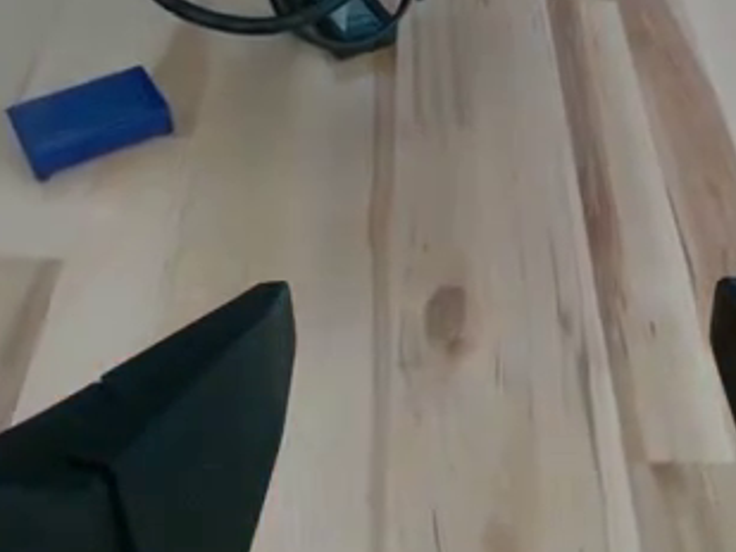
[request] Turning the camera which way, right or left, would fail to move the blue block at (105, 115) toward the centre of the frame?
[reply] right
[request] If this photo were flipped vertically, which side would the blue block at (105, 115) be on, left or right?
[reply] left
